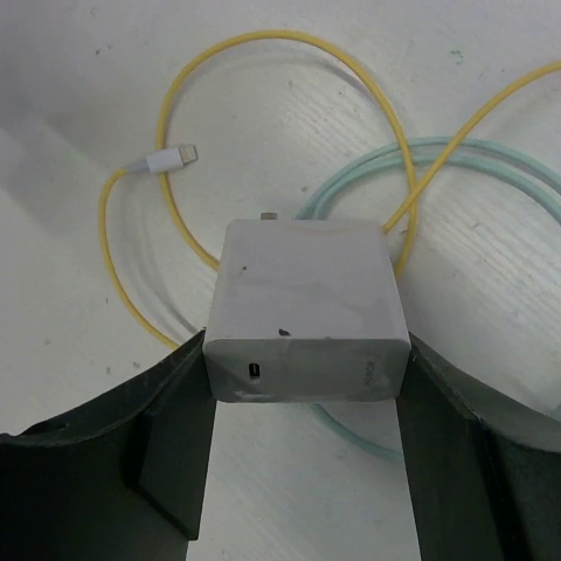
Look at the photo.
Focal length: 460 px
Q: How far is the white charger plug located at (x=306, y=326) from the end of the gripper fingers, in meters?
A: 0.027 meters.
